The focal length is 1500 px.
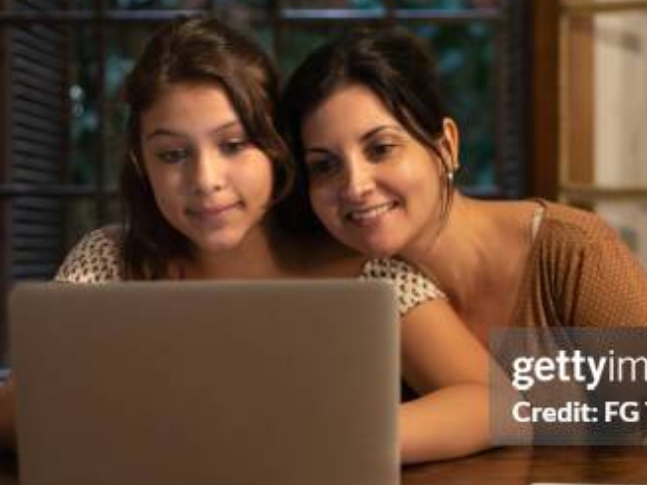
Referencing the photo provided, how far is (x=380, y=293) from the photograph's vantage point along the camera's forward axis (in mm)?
1119

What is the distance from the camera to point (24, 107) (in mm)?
3840

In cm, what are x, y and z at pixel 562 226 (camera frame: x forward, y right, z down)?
(191, 31, -2)

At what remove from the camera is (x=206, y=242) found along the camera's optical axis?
63.6 inches

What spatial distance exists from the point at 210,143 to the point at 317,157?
126mm

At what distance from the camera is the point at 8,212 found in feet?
12.1

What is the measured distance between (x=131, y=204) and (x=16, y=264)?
2356mm

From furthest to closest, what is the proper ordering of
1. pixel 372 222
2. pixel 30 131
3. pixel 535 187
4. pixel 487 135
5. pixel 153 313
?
pixel 487 135 → pixel 30 131 → pixel 535 187 → pixel 372 222 → pixel 153 313

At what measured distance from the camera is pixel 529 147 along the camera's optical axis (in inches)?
126

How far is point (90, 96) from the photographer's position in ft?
15.3

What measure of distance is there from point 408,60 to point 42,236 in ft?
8.46

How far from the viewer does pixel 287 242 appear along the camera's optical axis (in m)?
1.72

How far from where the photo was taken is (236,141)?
162 centimetres

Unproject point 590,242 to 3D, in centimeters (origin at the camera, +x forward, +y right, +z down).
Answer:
(189, 34, 0)

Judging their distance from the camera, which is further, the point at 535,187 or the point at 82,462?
the point at 535,187

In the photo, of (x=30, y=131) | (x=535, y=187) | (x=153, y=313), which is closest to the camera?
(x=153, y=313)

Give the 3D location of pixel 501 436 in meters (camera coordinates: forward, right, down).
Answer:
(1.51, 0.18, 0.20)

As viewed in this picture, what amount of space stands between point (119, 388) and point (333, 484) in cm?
18

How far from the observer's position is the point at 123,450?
117cm

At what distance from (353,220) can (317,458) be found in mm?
514

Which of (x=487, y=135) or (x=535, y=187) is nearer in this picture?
(x=535, y=187)

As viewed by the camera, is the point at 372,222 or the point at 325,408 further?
the point at 372,222

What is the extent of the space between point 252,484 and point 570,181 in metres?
2.09
